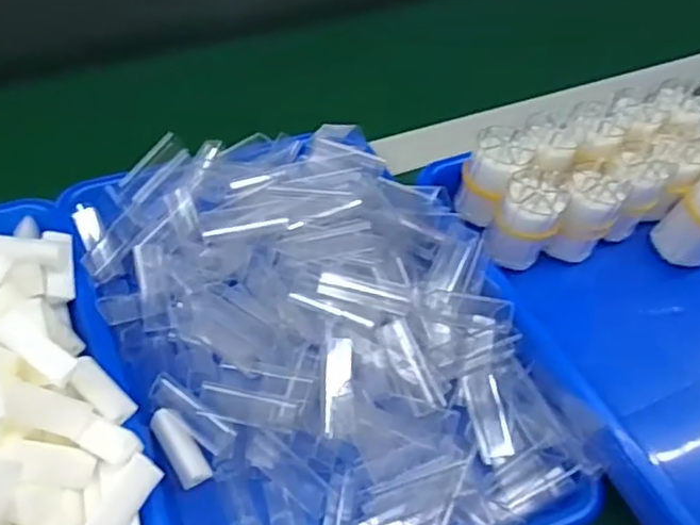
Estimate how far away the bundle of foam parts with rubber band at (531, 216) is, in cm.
44.9
